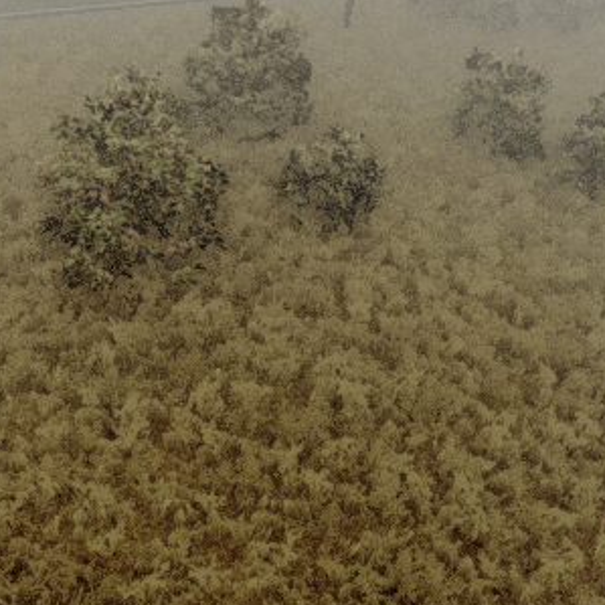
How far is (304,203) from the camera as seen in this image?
587 inches

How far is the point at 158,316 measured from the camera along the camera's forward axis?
38.4 feet

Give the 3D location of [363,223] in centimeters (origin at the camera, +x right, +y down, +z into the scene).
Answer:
(139, -183, 1440)

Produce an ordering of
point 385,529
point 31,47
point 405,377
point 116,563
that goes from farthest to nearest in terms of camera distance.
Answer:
point 31,47 → point 405,377 → point 385,529 → point 116,563

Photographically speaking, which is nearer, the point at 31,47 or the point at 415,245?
the point at 415,245

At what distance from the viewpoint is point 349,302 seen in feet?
40.0

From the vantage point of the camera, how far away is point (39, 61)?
1867 cm

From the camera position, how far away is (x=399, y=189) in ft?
53.1

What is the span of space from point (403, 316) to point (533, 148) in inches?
320

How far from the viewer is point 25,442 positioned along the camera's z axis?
30.0ft

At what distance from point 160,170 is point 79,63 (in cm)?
1101

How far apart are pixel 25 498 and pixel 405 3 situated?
28406mm

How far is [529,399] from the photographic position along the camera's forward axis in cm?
1135

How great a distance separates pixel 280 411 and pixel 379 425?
1667 mm

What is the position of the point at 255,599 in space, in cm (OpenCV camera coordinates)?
(-53, 351, 831)

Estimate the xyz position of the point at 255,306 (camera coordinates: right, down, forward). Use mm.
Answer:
(-820, 13, 11975)

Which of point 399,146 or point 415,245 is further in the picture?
point 399,146

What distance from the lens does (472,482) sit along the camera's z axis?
30.6 feet

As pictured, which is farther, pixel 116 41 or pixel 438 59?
pixel 438 59

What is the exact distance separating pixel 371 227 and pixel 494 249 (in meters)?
2.75

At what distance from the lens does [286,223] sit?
1457cm

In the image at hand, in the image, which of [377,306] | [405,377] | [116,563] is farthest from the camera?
[377,306]

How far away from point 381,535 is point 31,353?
576cm
